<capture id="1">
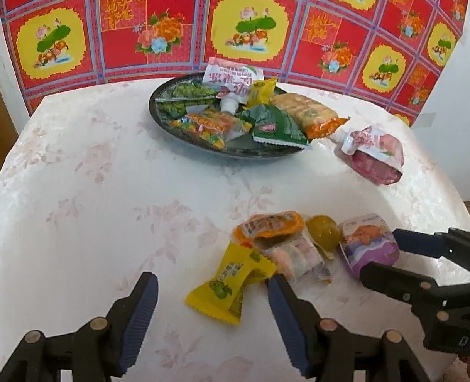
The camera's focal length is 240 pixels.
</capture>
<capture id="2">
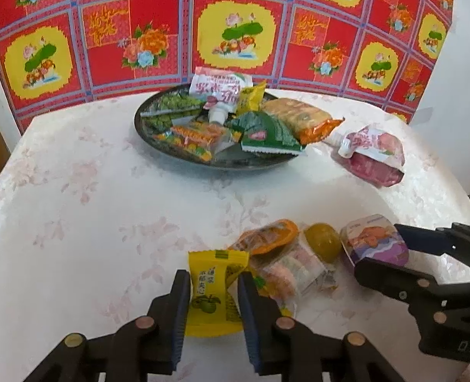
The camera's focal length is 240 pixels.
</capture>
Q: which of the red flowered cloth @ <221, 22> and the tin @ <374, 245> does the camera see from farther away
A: The red flowered cloth
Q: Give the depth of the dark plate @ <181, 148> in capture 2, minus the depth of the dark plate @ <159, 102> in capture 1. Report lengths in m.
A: -0.037 m
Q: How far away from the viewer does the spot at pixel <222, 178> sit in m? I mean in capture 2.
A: Roughly 0.192 m
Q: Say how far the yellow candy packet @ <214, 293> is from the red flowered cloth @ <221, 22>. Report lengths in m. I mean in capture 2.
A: Roughly 0.330 m
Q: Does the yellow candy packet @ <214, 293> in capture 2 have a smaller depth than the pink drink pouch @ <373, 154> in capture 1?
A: Yes
